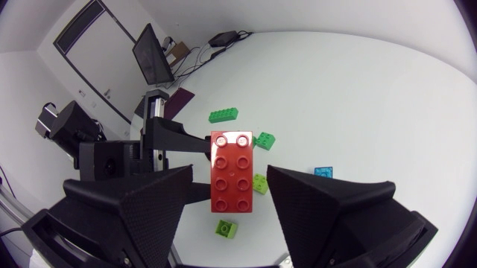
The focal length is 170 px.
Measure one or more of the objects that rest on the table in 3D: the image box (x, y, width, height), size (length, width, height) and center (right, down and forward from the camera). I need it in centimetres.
green toy brick: [215, 220, 22, 19]; [3.6, 3.2, 2.5]; [-2.0, 18.5, 29.0] cm
green toy brick: [256, 133, 19, 17]; [3.4, 2.8, 2.2]; [6.2, 1.9, 37.4] cm

